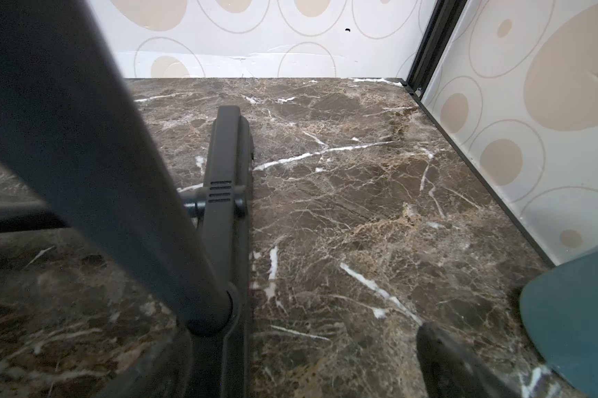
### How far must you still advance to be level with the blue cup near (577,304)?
The blue cup near (577,304): 1.3 in.

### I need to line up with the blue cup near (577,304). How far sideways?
About 6.2 in right.

